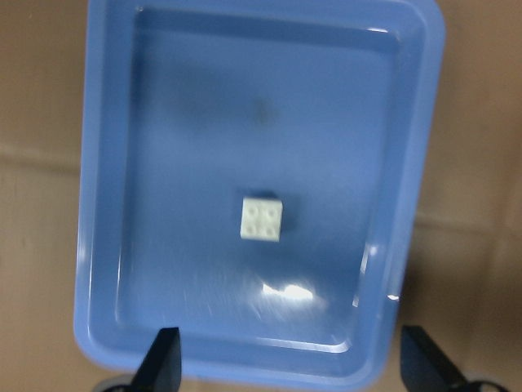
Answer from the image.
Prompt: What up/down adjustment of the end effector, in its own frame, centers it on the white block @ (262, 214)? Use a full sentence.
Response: In the gripper's frame, the vertical correction needed to align with the white block @ (262, 214) is 1 inch up.

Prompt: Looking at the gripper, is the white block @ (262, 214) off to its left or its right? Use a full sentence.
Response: To grasp the white block @ (262, 214), the jaws have to slide left.

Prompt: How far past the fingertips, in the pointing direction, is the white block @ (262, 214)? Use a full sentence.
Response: The approach-axis offset between the TCP and the white block @ (262, 214) is 6 inches.

